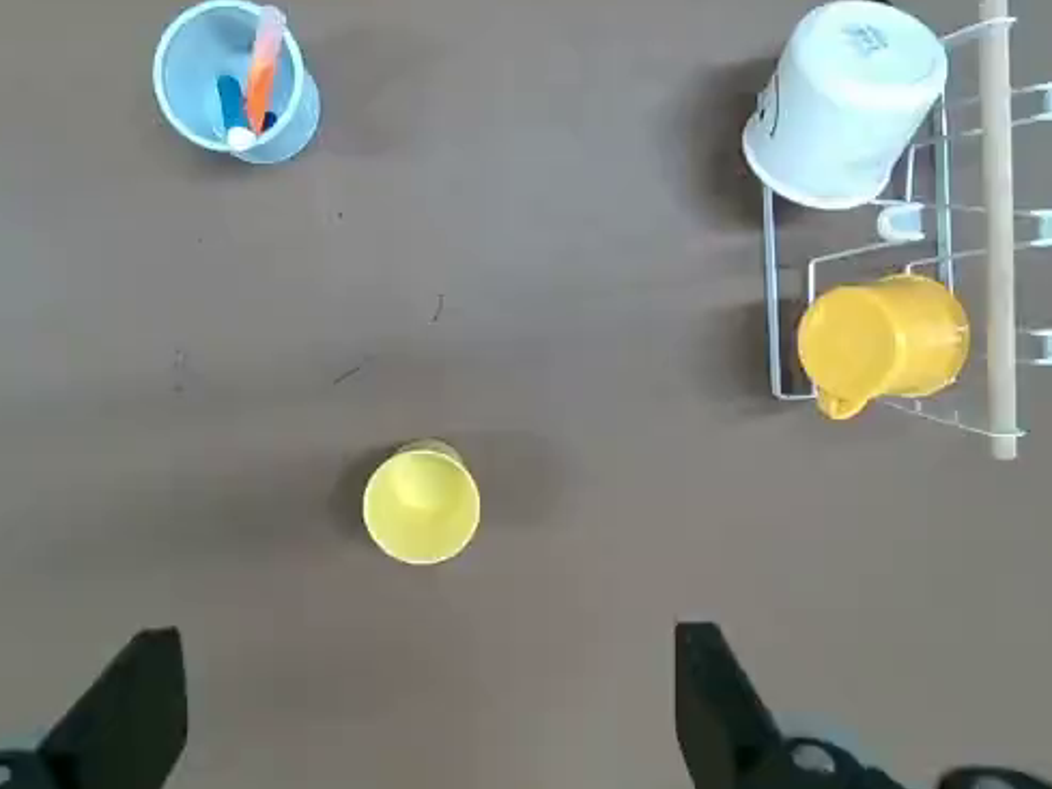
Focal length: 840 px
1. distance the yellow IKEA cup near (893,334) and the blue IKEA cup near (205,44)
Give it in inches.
About 17.7 inches apart.
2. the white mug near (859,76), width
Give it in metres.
About 0.085 metres.
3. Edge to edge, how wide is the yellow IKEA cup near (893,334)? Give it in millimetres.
Around 66 millimetres across.
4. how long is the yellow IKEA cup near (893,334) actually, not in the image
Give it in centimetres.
About 9.9 centimetres.
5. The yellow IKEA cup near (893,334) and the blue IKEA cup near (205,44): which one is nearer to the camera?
Should be the yellow IKEA cup.
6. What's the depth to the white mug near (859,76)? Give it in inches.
The white mug near (859,76) sits about 17.6 inches away.
